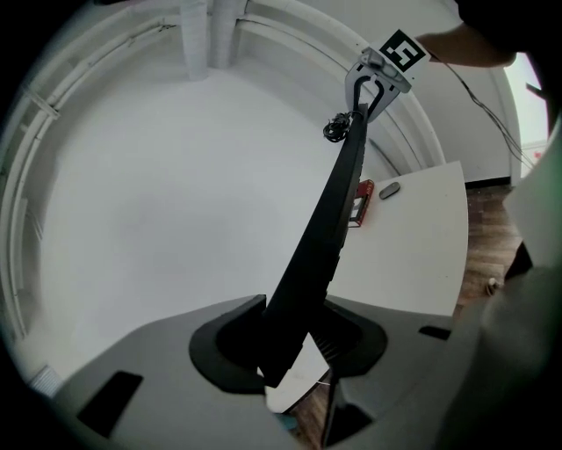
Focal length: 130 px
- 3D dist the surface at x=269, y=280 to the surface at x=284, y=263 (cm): 11
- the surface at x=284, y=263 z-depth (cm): 64
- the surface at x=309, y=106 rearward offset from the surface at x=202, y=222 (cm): 15
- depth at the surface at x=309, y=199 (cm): 68
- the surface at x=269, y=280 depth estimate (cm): 62
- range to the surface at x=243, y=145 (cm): 57
